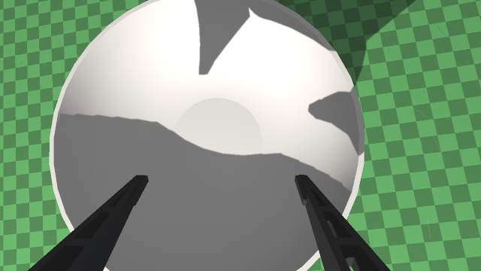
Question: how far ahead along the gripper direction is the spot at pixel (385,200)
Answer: 0.026 metres

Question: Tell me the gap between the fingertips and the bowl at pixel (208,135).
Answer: 0.066 metres

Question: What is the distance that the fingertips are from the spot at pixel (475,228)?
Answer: 0.192 metres

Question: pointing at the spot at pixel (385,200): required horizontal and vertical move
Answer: right: 0.122 metres; down: 0.043 metres

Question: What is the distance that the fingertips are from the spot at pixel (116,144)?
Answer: 0.100 metres

